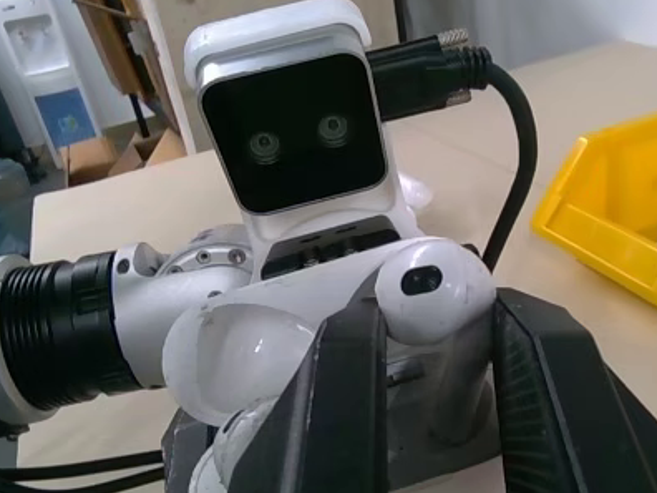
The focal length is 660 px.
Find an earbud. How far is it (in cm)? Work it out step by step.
Location: (430, 286)
Endpoints: (410, 246), (453, 332)
Span in the image = sqrt((453 - 410)**2 + (332 - 246)**2) = 96 px
Actual span ~ 1.4 cm
Depth = focal length * actual span / span in the image = 660 * 1.4 / 96 = 9.6 cm
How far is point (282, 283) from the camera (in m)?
0.14
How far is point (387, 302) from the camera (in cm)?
9.4
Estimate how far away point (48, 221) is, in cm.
69.4
